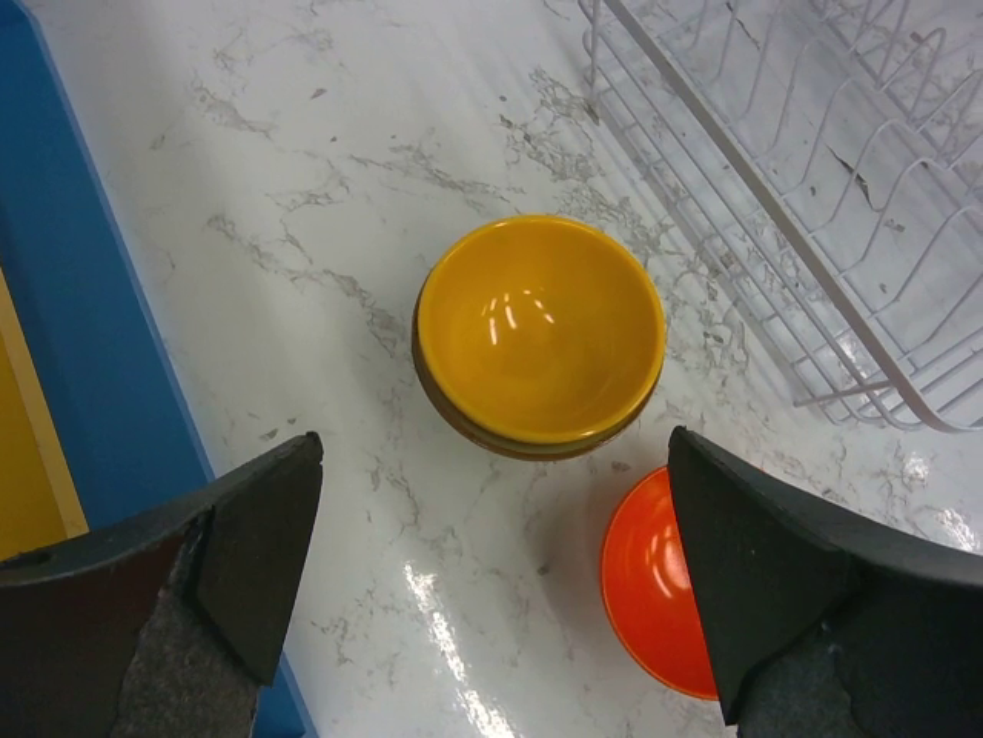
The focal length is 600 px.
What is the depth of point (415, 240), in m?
0.39
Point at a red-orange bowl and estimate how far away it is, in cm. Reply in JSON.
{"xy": [650, 603], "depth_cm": 30.3}
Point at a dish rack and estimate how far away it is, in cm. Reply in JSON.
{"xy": [804, 134], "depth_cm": 41.0}
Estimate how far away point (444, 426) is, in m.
0.36
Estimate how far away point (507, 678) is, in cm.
32.7
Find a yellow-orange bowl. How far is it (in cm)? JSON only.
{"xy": [541, 322], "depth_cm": 30.4}
